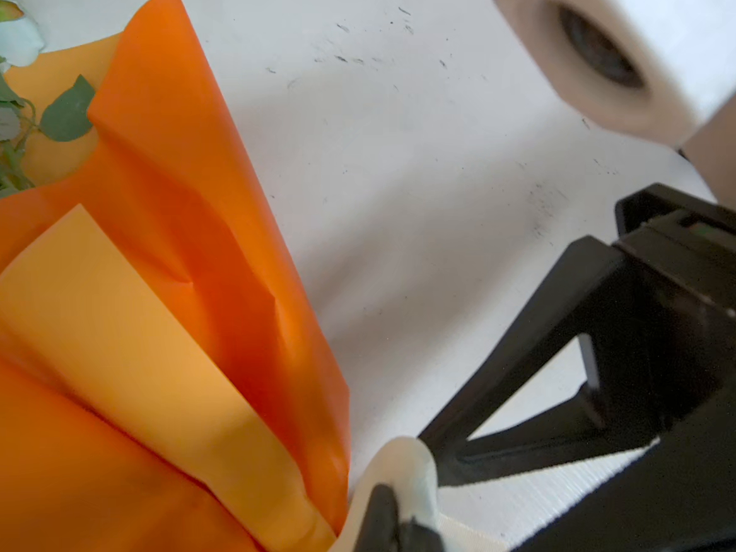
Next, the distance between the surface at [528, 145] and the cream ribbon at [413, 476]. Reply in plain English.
A string stretched from the surface at [528, 145] to the cream ribbon at [413, 476] would measure 0.311 meters.

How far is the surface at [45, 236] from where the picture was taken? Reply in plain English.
The camera sees the surface at [45, 236] at a depth of 0.131 meters.

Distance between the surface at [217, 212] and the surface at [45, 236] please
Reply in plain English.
The vector from the surface at [217, 212] to the surface at [45, 236] has a length of 0.054 meters.

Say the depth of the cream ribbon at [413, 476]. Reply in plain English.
Measured from the camera, the cream ribbon at [413, 476] is 0.096 meters away.

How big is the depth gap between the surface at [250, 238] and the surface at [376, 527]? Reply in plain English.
Depth-wise, the surface at [250, 238] exceeds the surface at [376, 527] by 0.089 meters.

